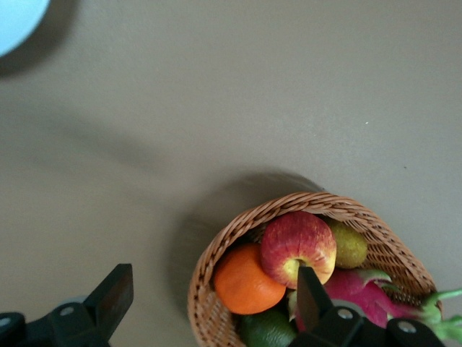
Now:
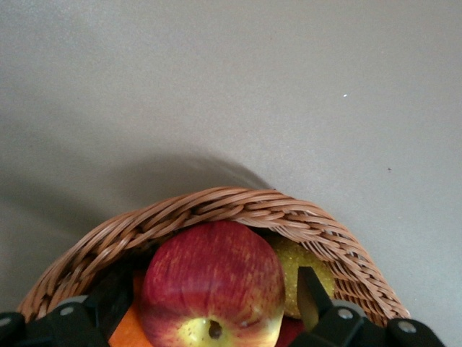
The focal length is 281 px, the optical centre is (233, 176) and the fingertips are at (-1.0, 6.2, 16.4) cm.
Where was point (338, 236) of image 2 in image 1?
[367, 215]
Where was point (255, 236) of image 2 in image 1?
[317, 218]
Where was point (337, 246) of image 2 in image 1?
[366, 222]
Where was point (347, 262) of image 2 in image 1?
[374, 231]
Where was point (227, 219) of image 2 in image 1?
[300, 210]
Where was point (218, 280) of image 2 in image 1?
[303, 239]
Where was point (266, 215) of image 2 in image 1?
[321, 206]
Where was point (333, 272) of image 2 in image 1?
[366, 239]
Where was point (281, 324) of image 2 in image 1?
[335, 262]
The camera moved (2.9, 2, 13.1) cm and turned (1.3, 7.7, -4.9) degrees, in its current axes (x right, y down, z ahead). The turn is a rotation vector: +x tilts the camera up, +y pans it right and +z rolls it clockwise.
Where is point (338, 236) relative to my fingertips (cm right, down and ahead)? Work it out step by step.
Same point in image 1: (367, 215)
Lens distortion: small
Corrected for the turn = (367, 215) rotated by (-1.3, -7.7, 4.9) degrees = (320, 229)
Disparity in x = 320 - 338 = -18 px
Pixels from centre = 320 - 233 = 87 px
Depth = (focal length * move right - pixels from centre * move ahead) / disparity = (281 * 2.9 - 87 * 13.1) / (-18) = (814.9 - 1139.7) / (-18) = -324.8 / (-18) = 18.0 cm
Right of the camera ≈ 6.9 cm
Down from the camera ≈ 3.8 cm
Offset = (right, down, depth) - fingertips = (6.9, 3.8, 18.0) - (-1.0, 6.2, 16.4) = (7.9, -2.4, 1.6) cm
Between the fingers? no
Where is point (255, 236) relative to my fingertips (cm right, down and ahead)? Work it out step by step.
Same point in image 1: (317, 218)
Lens distortion: small, but the shift is too small to rely on once the turn is undone
Estimated depth ≈ 14.5 cm
Right of the camera = (x - centre x) * depth / focal length = (255 - 233) * 14.5 / 281 = 1.1 cm
Down from the camera = (y - centre y) * depth / focal length = (236 - 176) * 14.5 / 281 = 3.1 cm
Offset = (right, down, depth) - fingertips = (1.1, 3.1, 14.5) - (-1.0, 6.2, 16.4) = (2.1, -3.1, -1.9) cm
Between the fingers? no
